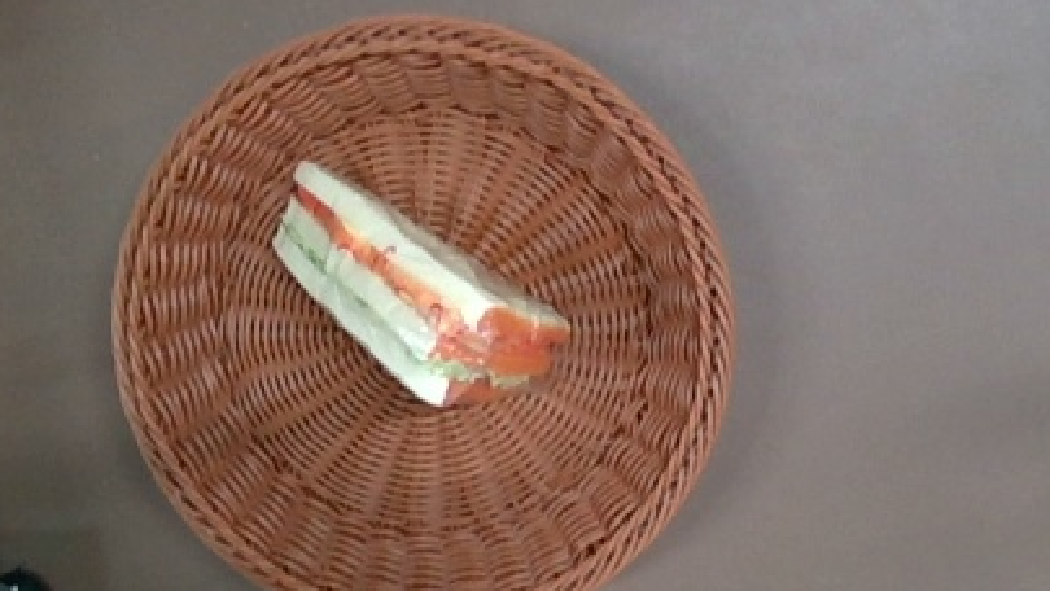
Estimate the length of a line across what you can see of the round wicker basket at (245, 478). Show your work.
Actual span ≈ 29.2 cm
Edges: (139, 439), (707, 212)
Apparent span = √((707 - 139)² + (439 - 212)²) = 612 px
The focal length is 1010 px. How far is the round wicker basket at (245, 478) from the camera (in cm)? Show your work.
Depth = focal length · actual span / apparent span = 1010 · 29.2 / 612 = 48.2 cm
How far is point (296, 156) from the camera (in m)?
0.508
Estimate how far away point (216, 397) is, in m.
0.515
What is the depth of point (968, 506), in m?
0.542
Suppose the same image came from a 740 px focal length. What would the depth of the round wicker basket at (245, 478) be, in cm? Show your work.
Depth = focal length · actual span / apparent span = 740 · 29.2 / 612 = 35.3 cm
